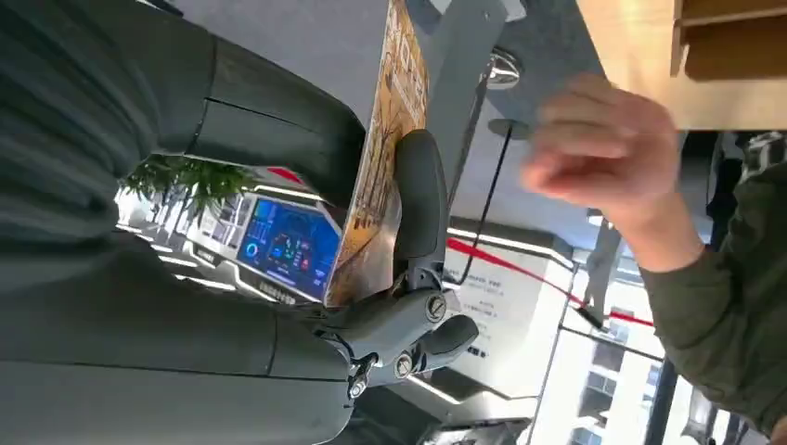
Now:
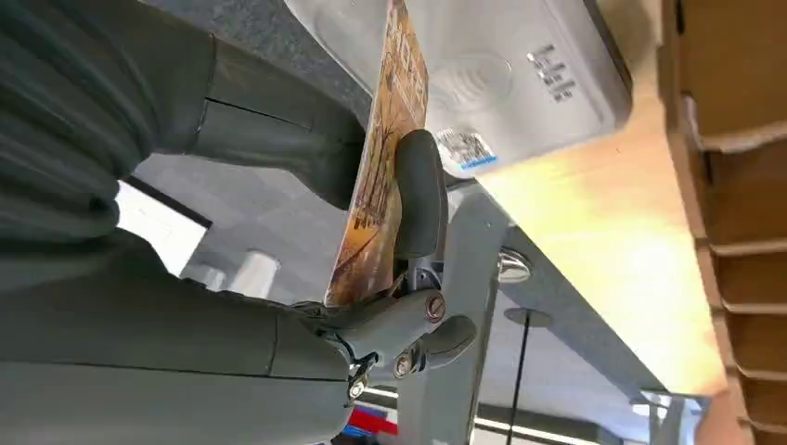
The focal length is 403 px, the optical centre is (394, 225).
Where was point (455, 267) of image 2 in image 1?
[447, 58]
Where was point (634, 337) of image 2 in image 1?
[610, 56]
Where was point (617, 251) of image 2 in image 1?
out of view
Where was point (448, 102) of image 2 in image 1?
out of view
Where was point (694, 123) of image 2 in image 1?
out of view
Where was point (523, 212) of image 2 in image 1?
out of view
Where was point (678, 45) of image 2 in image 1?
out of view
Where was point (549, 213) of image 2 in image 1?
out of view
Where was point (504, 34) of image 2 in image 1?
out of view
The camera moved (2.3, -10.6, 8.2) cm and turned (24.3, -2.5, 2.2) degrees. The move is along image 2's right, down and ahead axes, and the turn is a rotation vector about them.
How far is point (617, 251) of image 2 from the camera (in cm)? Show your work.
Match in image 1: out of view, so can't triangulate
Depth by eye ≈ 26.7 cm
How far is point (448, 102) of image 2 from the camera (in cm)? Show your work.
Match in image 1: out of view, so can't triangulate
Depth by eye ≈ 16.1 cm
